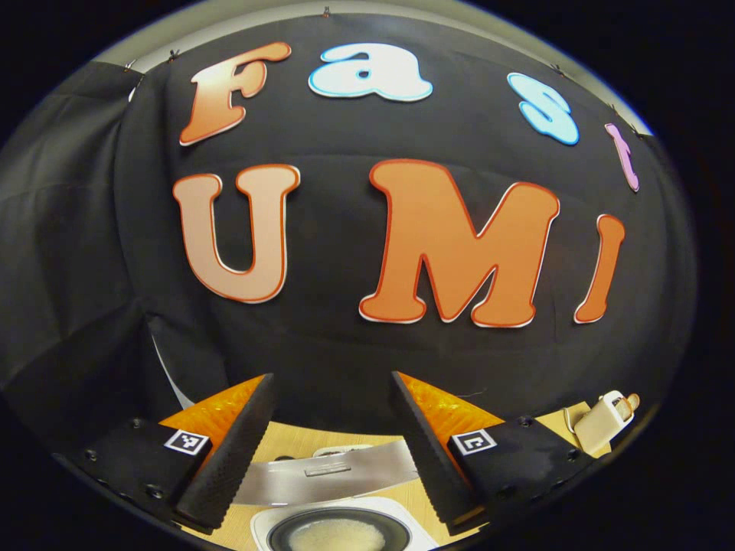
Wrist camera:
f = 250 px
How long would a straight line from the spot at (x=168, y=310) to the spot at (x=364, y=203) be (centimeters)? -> About 61.3 centimeters.
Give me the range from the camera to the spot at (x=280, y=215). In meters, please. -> About 0.390 meters.
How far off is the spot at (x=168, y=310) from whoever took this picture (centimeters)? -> About 50.9 centimeters.
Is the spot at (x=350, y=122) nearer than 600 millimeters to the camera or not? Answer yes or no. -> Yes.
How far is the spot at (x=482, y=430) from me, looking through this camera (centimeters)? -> About 7.1 centimeters.
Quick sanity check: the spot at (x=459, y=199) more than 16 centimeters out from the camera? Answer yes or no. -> Yes.
